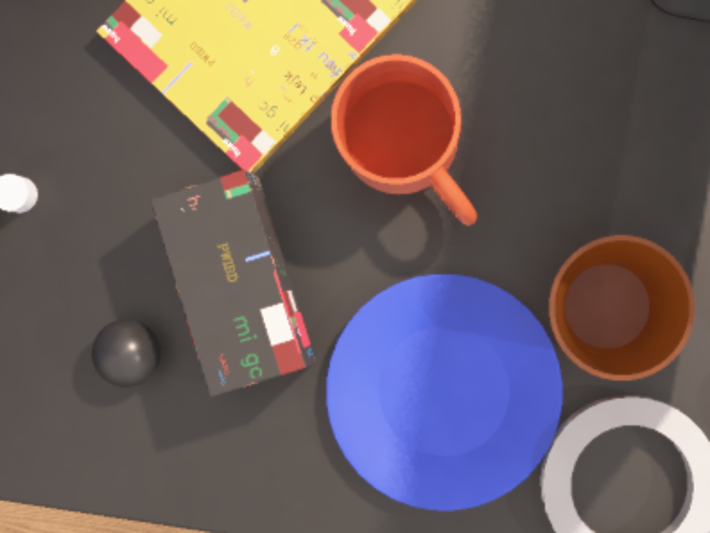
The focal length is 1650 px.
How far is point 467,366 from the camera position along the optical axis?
1.05 m

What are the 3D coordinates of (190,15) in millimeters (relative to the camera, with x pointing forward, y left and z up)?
(1041, 103, 158)

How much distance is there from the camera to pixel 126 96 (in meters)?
1.06

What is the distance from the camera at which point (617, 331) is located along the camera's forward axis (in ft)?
3.42

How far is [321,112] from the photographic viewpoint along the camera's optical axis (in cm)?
105.7

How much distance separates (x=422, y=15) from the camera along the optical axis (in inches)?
41.53

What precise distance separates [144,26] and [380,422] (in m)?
0.29

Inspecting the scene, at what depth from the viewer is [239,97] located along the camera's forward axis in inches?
40.88

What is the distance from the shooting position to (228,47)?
40.91 inches

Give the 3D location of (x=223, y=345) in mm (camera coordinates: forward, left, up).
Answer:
(982, 78, -47)

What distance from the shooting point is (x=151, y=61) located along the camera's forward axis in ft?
3.42
